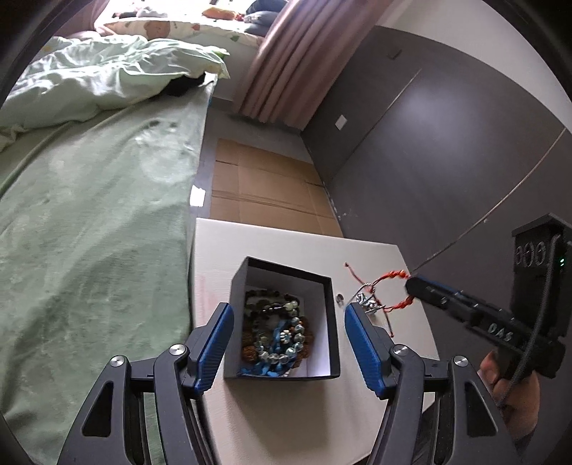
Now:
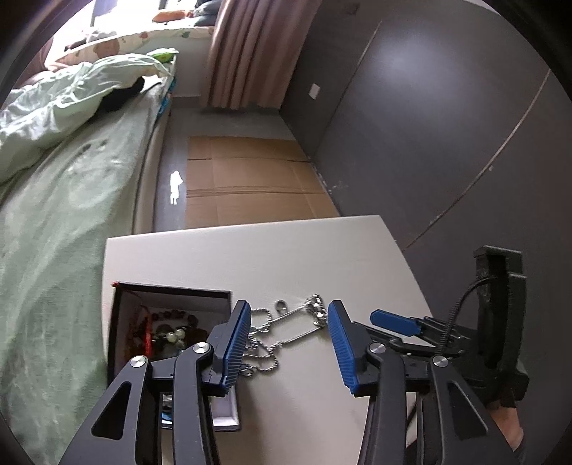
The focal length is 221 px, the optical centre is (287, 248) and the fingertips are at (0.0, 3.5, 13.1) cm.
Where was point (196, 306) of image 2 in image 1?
[291, 288]
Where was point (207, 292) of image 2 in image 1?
[310, 274]
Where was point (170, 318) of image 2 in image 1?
[267, 296]
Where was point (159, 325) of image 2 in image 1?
[259, 300]
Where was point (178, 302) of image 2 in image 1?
[277, 282]
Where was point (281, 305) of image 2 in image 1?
[340, 298]
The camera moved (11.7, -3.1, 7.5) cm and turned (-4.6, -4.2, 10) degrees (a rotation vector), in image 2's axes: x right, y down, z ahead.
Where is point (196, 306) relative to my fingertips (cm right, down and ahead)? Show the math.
In image 1: (291, 288)
Lens distortion: too large to triangulate
Depth by eye ≈ 18.8 cm
Right of the camera ≈ -8.5 cm
Down from the camera ≈ 5.4 cm
Offset = (right, down, depth) − fingertips = (-8.5, 5.4, 18.8) − (0.0, 3.5, 13.1) = (-8.5, 1.9, 5.7) cm
Would the fingertips close on that exact spot? no
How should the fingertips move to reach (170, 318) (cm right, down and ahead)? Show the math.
In image 1: (267, 296)
Lens distortion: too large to triangulate
Depth by eye ≈ 18.9 cm
Right of the camera ≈ -11.6 cm
Down from the camera ≈ 7.0 cm
Offset = (right, down, depth) − fingertips = (-11.6, 7.0, 18.9) − (0.0, 3.5, 13.1) = (-11.6, 3.5, 5.8) cm
Would the fingertips close on that exact spot? no
